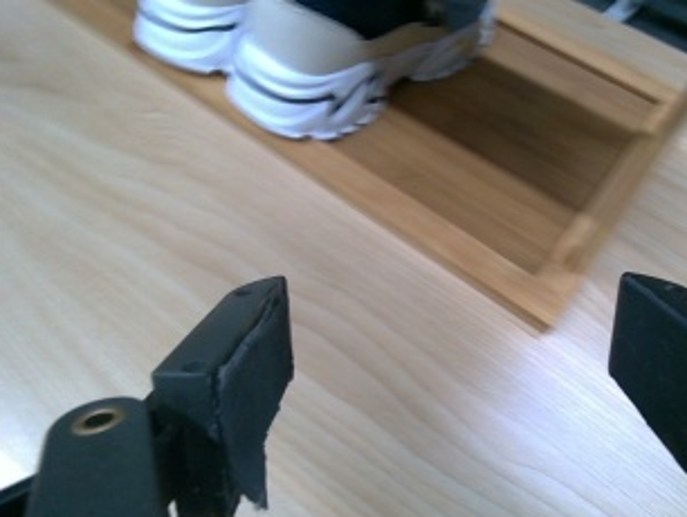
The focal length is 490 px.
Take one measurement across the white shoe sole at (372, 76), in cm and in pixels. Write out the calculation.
True size ≈ 16.6 cm
Edges: (227, 94), (468, 65)
Apparent size = sqrt((468 - 227)^2 + (94 - 65)^2) = 243 px
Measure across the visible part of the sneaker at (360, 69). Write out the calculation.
True size ≈ 15.4 cm
Edges: (234, 69), (461, 69)
Apparent size = 461 - 234 = 227 px
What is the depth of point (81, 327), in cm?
22.7
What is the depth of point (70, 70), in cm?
31.7
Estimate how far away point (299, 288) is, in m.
0.25
